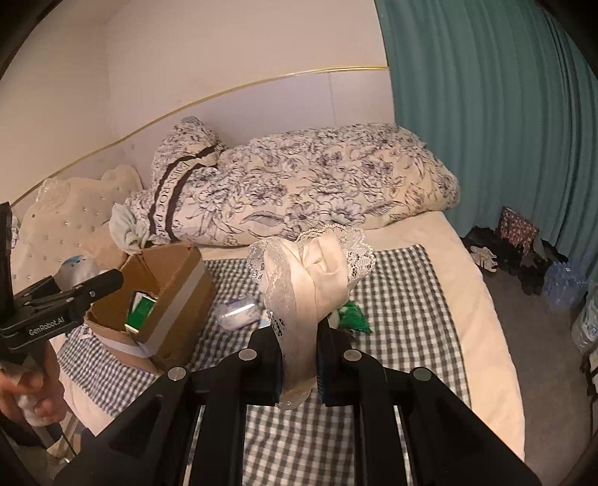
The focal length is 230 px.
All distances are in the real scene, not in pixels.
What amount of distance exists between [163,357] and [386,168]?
77.6cm

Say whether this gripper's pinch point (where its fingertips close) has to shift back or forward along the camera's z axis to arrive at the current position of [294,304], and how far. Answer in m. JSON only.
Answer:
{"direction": "back", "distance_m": 0.042}

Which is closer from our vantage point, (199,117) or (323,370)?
(323,370)

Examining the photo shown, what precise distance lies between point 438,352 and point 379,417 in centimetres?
36.7

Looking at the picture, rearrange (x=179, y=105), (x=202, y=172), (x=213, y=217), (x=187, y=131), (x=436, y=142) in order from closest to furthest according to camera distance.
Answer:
(x=213, y=217), (x=202, y=172), (x=187, y=131), (x=436, y=142), (x=179, y=105)

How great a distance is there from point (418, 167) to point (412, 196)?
5.01 inches

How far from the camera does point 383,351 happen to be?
0.359 metres

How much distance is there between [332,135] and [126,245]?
961mm

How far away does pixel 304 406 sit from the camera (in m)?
0.305

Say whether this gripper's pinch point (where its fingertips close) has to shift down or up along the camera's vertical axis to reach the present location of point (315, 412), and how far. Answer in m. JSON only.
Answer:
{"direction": "down", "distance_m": 0.212}

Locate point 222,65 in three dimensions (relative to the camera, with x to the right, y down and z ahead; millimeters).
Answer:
(-460, -1122, 999)

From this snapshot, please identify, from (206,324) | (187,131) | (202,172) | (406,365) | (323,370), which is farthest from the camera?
(187,131)

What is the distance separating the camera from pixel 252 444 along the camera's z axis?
254 millimetres

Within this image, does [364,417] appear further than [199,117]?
No

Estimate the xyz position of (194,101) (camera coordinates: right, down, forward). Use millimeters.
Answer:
(-682, -979, 1160)

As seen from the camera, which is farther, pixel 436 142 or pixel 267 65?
pixel 436 142

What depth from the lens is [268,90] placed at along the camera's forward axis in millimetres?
1074

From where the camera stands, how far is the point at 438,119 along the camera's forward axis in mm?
999

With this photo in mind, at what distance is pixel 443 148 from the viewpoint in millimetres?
1095

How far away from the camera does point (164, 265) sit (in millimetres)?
550

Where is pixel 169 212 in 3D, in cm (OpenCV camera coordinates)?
(-44.9, -13.3, 70.6)

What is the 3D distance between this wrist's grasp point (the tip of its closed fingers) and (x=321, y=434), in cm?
26.8

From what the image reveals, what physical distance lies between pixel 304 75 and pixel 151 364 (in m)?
1.373

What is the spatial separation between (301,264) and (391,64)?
4.466 ft

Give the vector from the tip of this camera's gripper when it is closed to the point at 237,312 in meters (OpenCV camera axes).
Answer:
(-0.125, 0.086, 0.311)

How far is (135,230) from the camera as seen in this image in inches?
32.48

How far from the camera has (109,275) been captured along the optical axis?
147 millimetres
